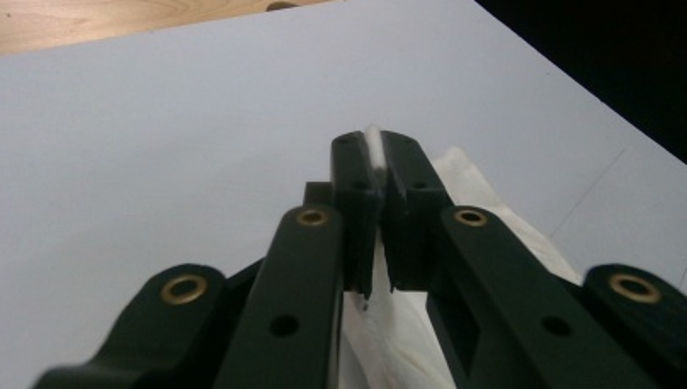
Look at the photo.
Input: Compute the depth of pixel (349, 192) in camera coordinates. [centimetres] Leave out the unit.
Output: 8.8
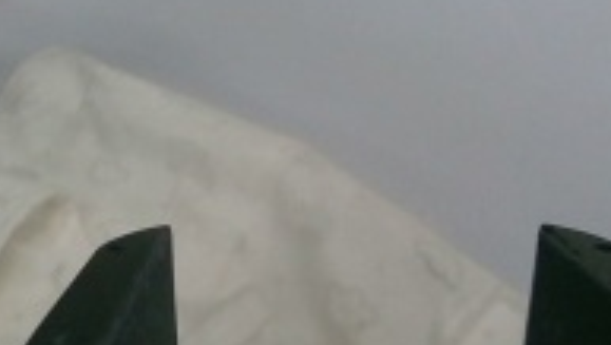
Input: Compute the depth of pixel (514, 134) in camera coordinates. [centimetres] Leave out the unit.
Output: 28.2
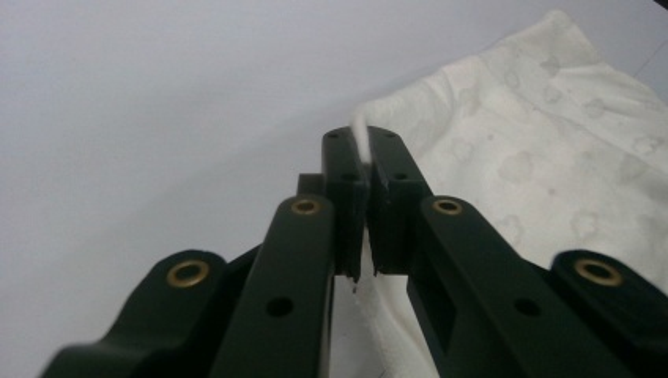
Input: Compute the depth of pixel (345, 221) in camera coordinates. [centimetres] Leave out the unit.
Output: 9.1
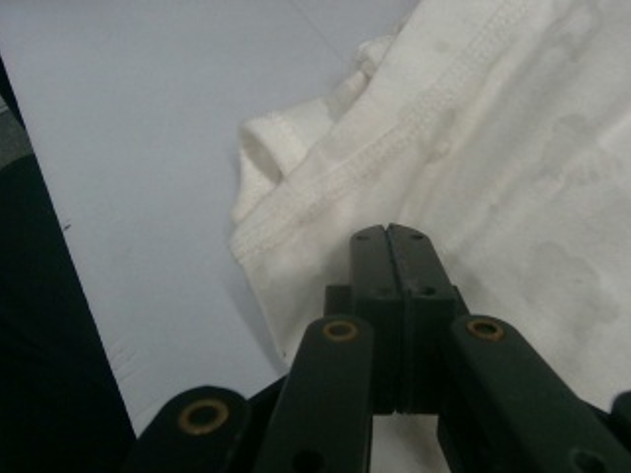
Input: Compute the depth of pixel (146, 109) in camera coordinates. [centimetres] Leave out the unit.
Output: 16.0
